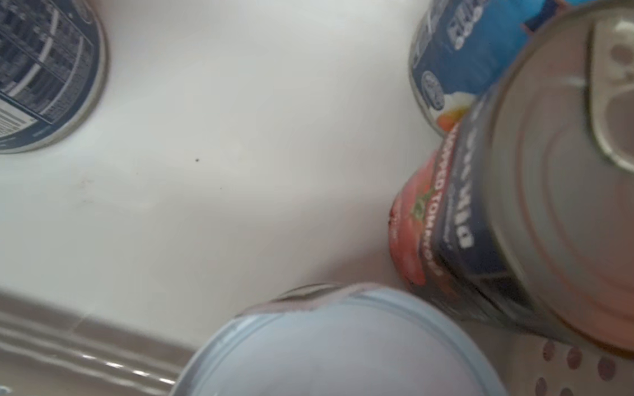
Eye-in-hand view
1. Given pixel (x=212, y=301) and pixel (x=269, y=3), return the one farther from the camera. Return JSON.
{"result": "pixel (x=269, y=3)"}
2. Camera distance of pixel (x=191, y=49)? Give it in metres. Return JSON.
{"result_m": 0.196}
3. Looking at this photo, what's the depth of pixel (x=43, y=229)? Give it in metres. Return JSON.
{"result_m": 0.179}
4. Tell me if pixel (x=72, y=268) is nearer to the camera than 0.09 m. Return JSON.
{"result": false}
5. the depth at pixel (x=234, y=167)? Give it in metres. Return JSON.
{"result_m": 0.185}
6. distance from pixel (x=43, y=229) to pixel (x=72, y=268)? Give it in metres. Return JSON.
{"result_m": 0.021}
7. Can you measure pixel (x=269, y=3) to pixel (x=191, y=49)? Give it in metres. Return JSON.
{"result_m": 0.044}
